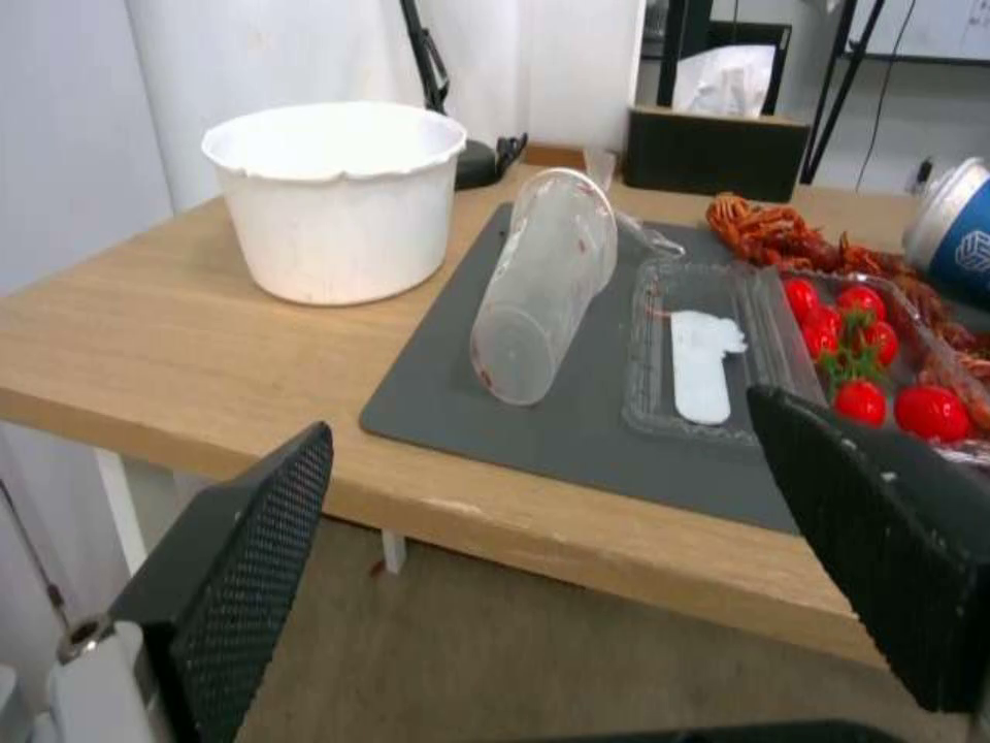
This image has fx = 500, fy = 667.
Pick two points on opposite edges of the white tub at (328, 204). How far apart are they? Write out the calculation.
Physical size ≈ 18.0 cm
Opposite edges: (229, 210), (452, 197)
Apparent size = √((452 - 229)² + (210 - 197)²) = 223 px
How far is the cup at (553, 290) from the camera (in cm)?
34.8
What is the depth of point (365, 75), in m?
0.854
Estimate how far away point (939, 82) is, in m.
2.315
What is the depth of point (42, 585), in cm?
103.1
